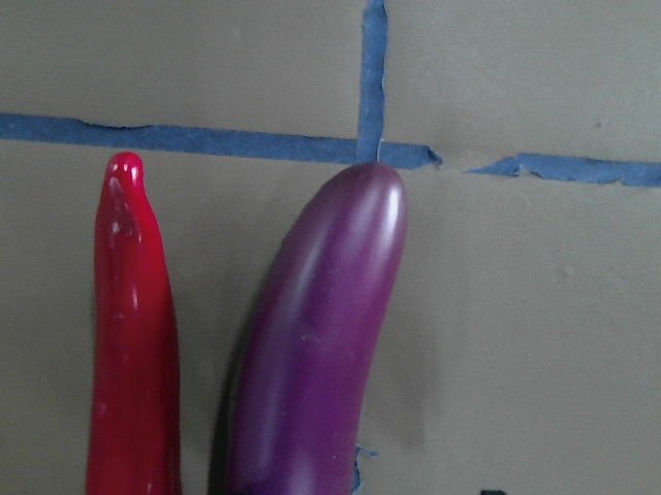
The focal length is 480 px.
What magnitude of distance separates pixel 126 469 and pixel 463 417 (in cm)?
12.1

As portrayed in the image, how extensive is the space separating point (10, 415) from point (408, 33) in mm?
209

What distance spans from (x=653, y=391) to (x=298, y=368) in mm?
147

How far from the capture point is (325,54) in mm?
188

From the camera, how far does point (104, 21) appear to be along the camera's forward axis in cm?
18.4

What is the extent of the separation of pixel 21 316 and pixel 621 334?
0.230 metres

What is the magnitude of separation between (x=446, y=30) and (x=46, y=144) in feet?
0.527

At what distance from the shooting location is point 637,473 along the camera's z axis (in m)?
0.188

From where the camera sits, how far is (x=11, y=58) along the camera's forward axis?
18.1cm

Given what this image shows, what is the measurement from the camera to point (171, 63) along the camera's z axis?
18.4cm

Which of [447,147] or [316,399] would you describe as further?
[447,147]

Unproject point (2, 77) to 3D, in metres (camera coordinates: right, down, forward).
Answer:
(-0.124, -0.065, 0.181)

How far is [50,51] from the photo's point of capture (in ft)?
0.597

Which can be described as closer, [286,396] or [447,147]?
[286,396]

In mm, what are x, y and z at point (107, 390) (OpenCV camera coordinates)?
(-73, 46, 157)

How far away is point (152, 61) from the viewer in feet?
0.603

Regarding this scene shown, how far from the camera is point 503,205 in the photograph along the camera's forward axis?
18.9cm

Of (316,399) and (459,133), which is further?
(459,133)

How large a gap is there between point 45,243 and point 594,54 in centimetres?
22.7

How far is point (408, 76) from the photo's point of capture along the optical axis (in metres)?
0.189

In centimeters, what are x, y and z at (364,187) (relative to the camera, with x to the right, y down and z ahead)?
(1.1, -2.1, 15.6)
